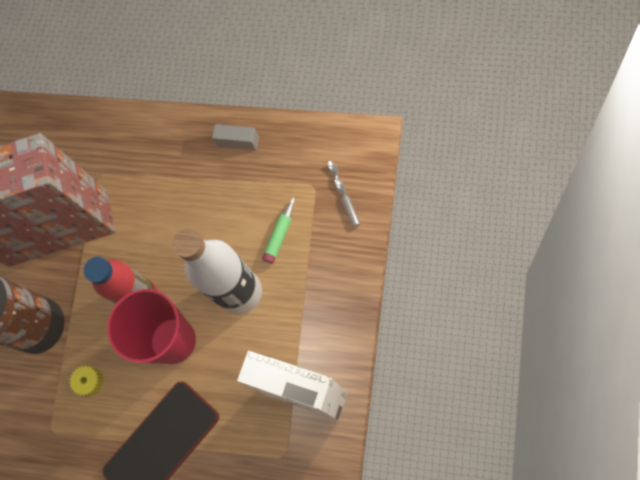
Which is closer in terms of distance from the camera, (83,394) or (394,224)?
(83,394)

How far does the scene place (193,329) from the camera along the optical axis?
3.357ft

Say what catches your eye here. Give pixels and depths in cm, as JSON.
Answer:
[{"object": "phone", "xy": [164, 437], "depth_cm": 98.8}, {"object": "gear", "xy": [86, 381], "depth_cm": 102.9}]

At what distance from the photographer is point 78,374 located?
1.01 m

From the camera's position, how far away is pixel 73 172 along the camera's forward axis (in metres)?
0.99

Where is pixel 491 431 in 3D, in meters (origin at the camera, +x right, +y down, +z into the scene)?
(0.372, 0.415, 1.745)

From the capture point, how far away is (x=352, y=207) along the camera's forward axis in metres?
1.04

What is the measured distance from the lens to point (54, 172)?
0.92 metres

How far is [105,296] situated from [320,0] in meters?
1.37

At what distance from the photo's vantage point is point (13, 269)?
1.09 m

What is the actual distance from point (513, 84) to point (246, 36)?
27.38 inches

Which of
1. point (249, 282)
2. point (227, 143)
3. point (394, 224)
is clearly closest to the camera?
point (249, 282)

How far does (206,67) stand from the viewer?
82.39 inches

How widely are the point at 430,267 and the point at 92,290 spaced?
975 millimetres

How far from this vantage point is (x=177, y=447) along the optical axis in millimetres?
983

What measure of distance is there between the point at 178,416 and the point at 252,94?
1.21 meters

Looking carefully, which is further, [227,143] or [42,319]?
[227,143]

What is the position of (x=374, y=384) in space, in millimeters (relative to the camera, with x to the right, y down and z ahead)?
(122, 325, 1807)
